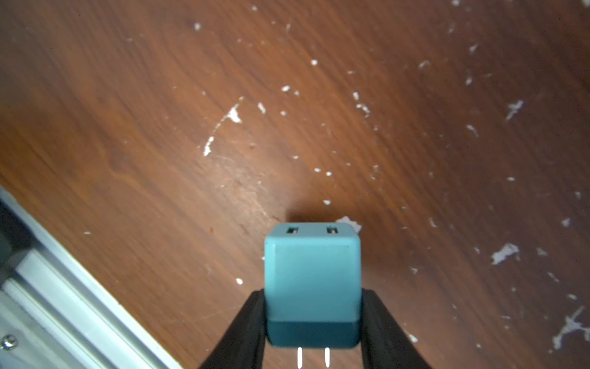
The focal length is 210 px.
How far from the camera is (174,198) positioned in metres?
0.124

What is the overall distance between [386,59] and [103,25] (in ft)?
0.487

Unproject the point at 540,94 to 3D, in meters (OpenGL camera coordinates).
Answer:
(0.120, 0.041, -0.098)

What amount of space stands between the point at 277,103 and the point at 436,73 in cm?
8.0

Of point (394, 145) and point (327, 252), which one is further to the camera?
point (394, 145)

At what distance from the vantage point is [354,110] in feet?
0.349

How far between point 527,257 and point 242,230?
15.6cm

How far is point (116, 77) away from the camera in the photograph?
0.117 meters

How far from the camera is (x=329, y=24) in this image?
0.103 metres

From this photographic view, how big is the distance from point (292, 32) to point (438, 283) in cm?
14.7

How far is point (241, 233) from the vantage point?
0.400ft

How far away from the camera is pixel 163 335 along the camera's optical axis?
0.456 ft

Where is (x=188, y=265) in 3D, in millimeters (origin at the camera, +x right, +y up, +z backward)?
(-65, -46, -129)

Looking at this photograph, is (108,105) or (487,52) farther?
(108,105)

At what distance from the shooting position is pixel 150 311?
13.7 cm

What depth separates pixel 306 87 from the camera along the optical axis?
0.352ft

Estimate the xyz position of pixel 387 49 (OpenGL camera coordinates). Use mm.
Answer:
(46, 62, -102)

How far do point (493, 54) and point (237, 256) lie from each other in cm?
16.6

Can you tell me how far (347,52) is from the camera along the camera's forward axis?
0.339 ft

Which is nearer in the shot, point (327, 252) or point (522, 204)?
point (327, 252)

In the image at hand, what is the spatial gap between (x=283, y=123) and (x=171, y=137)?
0.209 ft
